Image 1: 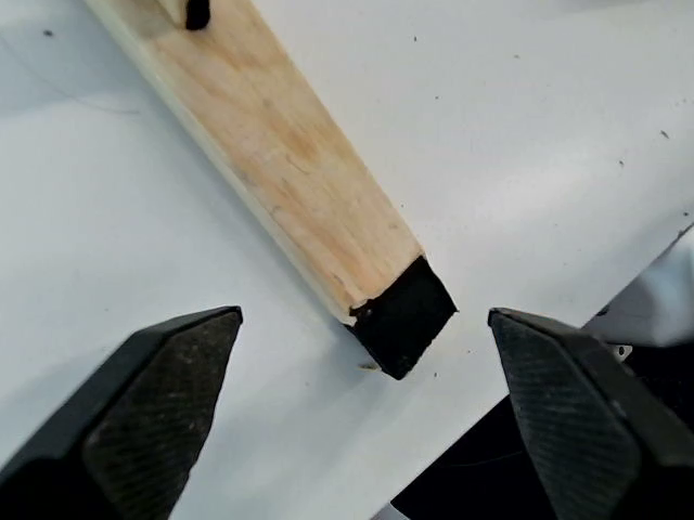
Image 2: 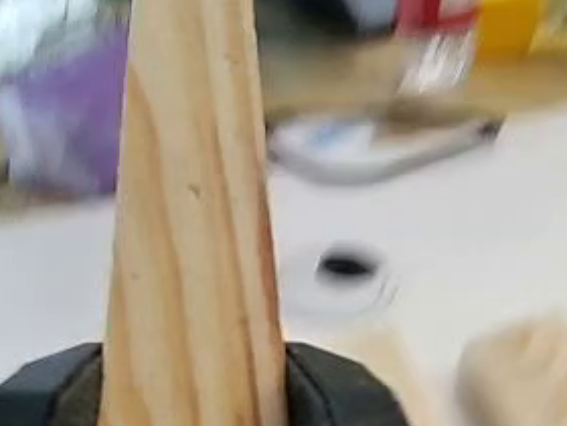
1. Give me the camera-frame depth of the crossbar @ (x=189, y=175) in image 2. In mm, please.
108
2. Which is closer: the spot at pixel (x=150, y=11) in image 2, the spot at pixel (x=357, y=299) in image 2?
spot at pixel (x=150, y=11) in image 2
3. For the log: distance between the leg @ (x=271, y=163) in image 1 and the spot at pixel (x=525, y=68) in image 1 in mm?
151
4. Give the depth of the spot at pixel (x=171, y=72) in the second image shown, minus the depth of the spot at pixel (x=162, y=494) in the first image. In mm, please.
59
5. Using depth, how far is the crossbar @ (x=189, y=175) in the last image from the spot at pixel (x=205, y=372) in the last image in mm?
36
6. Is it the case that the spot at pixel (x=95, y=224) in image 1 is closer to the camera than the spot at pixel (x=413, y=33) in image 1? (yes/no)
Yes.
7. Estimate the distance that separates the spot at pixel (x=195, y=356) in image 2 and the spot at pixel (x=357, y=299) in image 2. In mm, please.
161
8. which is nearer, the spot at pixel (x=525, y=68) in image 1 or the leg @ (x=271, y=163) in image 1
leg @ (x=271, y=163) in image 1
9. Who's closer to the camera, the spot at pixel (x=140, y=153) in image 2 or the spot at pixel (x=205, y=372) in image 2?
spot at pixel (x=205, y=372) in image 2
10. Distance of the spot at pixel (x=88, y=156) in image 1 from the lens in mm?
97
